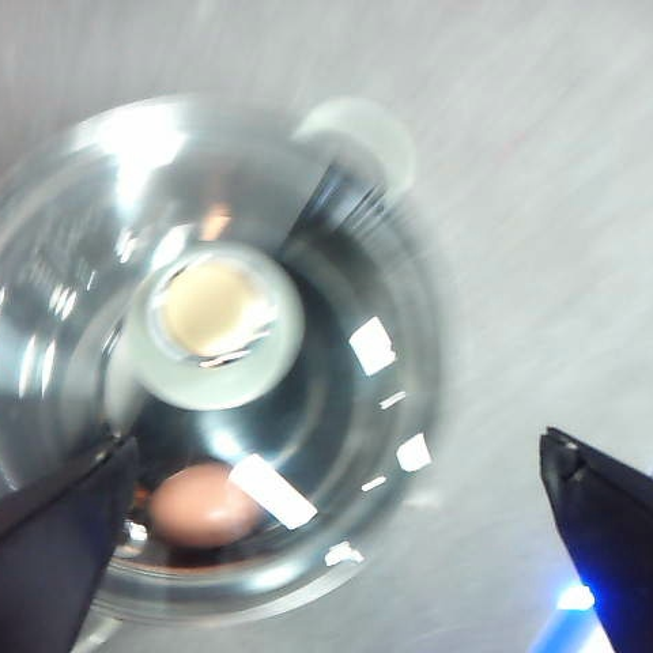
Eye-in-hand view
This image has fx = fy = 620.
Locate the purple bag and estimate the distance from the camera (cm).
I can't answer that: there isn't a purple bag in the photo.
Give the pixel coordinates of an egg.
(204, 505)
